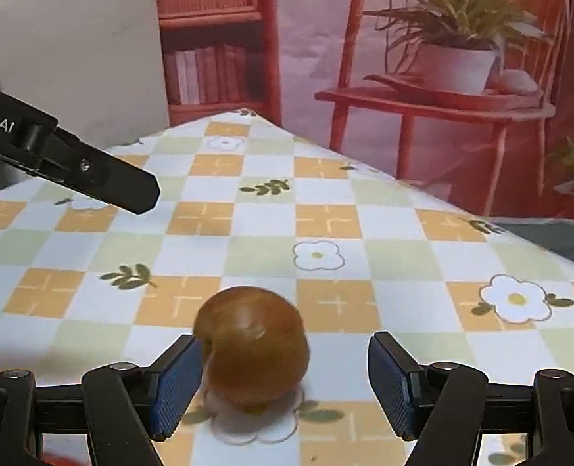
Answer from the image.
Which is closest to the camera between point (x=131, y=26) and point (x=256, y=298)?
point (x=256, y=298)
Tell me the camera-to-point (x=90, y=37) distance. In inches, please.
43.4 inches
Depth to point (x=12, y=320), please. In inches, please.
12.4 inches
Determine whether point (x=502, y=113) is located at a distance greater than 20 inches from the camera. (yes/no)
yes
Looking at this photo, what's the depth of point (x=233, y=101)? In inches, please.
33.7 inches
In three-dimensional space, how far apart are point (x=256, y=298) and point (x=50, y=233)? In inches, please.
10.2 inches
